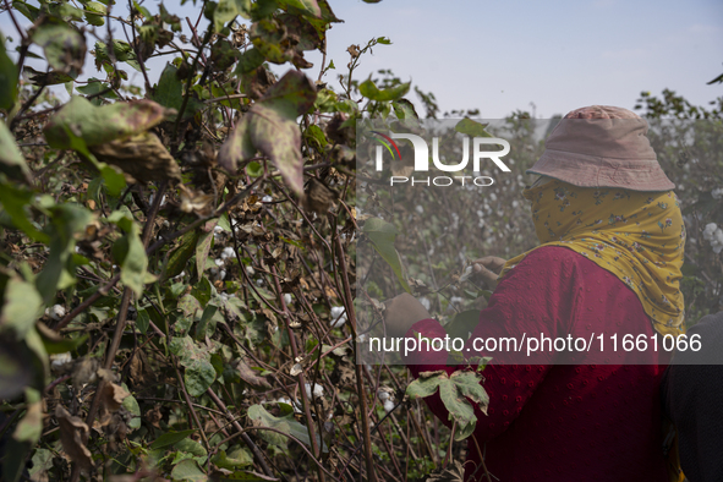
Quick question, how long is the green leaf near (274, 129) (metres)? Tell me briefly. Somewhere around 0.13 m.
From the camera, how far is the pink bucket hat near (602, 152) (metres)? Tell me briefly. 1.25 m or so.
The hat brim near (602, 171) vs the green leaf near (274, 129), which is nearer the lens? Answer in a sentence. That would be the green leaf.
